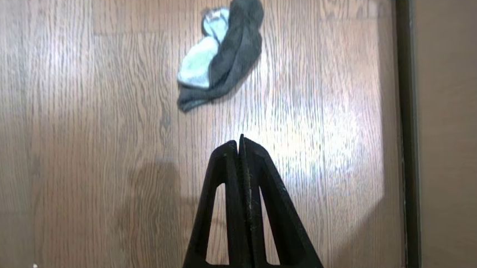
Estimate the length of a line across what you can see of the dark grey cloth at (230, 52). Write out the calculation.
Real span ≈ 19.8 cm
Endpoints: (199, 105), (260, 3)
Span in the image = sqrt((260 - 199)^2 + (105 - 3)^2) = 119 px
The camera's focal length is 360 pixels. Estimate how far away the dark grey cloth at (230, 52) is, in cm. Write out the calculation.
Distance from the camera = focal length * real span / span in the image = 360 * 19.8 / 119 = 59.9 cm
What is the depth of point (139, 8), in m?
0.61
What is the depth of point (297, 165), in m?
0.60
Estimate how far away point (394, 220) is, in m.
0.60
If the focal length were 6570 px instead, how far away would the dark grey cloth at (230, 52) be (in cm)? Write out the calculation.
Distance from the camera = focal length * real span / span in the image = 6570 * 19.8 / 119 = 1093.2 cm
